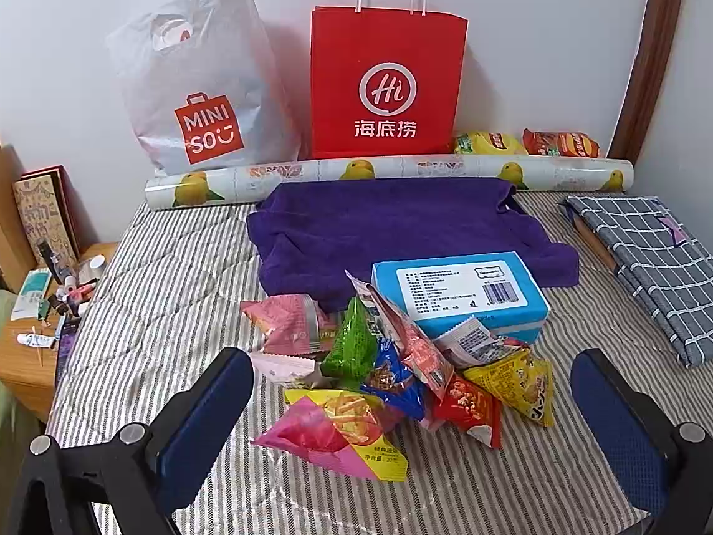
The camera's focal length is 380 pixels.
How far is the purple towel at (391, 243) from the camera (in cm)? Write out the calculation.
Physical span ≈ 35.9 cm
Endpoints: (258, 250), (547, 236)
Apparent span = sqrt((547 - 258)^2 + (250 - 236)^2) = 289 px
Depth = focal length * physical span / apparent span = 380 * 35.9 / 289 = 47.2 cm
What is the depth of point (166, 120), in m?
0.452
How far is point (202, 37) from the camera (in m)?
0.377
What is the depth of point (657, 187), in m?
0.736
